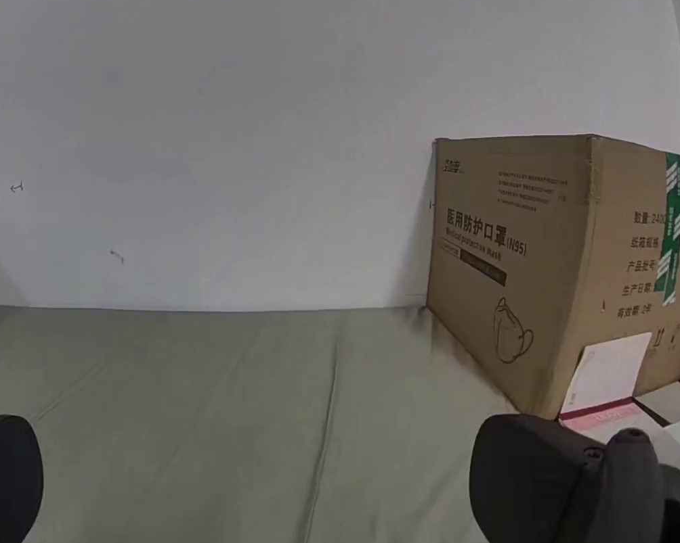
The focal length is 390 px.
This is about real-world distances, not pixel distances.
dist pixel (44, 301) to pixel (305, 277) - 84 cm
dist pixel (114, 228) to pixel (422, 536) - 103 cm
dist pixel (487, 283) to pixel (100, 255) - 103 cm
